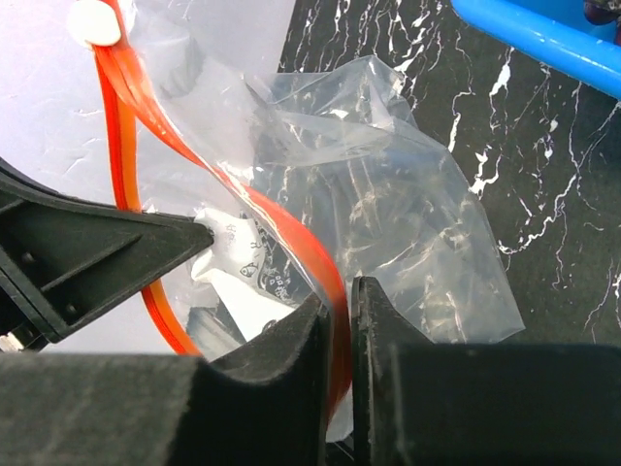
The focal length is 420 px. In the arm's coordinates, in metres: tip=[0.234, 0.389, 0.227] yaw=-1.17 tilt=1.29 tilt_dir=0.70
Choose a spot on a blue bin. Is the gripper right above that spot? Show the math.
Blue bin: pixel (543, 26)
Going straight down, the gripper lands at: (565, 318)
Offset right in the picture ≈ 0.056 m (measured in the arm's xy plane; from this camera angle, the point appears left of the landing spot)
Offset up in the picture ≈ 0.129 m
Picture right, in the arm's axes = (cos(yaw), sin(yaw)) = (cos(-1.17), sin(-1.17)) = (0.390, -0.921)
Picture up, in the arm's axes = (-sin(yaw), cos(yaw)) = (0.921, 0.390)
Move = offset right × picture right + offset up × picture up = 0.056 × (0.390, -0.921) + 0.129 × (0.921, 0.390) = (0.141, -0.001) m
Goal = tip + move = (0.234, 0.389) + (0.141, -0.001) = (0.375, 0.388) m
Distance to move = √(0.141² + (-0.001)²) = 0.141 m
Lined up (within 0.02 m)? 0.141 ≥ 0.02, so no
